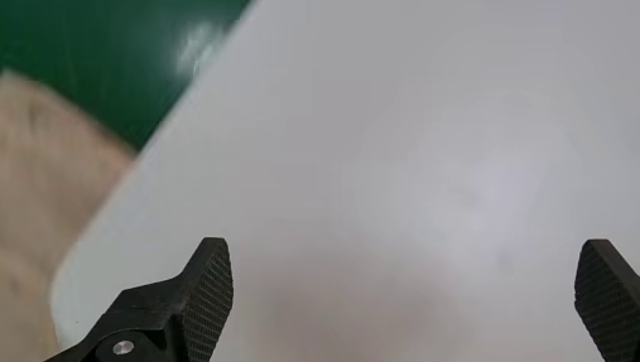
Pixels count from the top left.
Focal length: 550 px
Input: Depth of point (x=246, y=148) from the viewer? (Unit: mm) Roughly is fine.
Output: 428 mm
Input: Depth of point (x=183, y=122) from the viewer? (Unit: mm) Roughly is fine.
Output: 430 mm
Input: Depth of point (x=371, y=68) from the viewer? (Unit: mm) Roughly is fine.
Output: 423 mm
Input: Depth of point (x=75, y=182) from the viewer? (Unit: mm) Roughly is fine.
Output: 436 mm
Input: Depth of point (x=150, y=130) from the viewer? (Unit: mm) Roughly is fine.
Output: 433 mm
